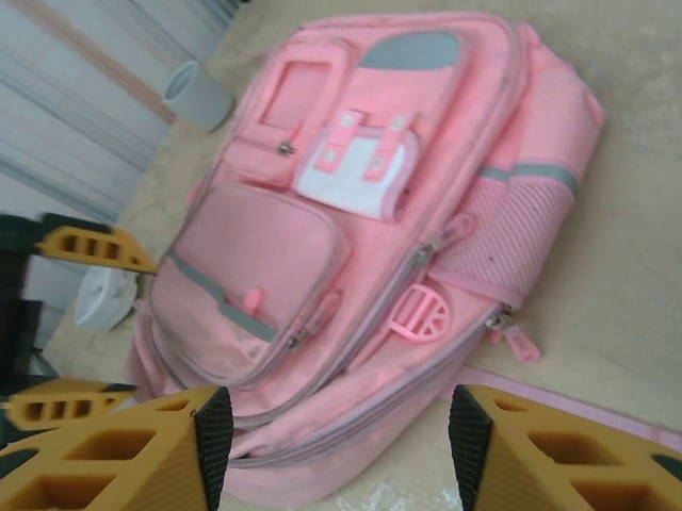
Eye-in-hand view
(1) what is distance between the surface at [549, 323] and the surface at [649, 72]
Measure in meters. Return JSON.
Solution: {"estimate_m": 0.195}
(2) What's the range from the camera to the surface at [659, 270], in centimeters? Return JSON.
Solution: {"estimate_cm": 24.1}
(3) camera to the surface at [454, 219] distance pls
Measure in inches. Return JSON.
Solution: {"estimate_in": 10.0}
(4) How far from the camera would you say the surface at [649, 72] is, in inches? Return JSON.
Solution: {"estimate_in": 11.5}
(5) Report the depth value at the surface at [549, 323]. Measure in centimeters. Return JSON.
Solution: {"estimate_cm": 26.2}
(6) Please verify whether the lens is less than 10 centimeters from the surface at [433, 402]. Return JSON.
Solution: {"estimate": false}
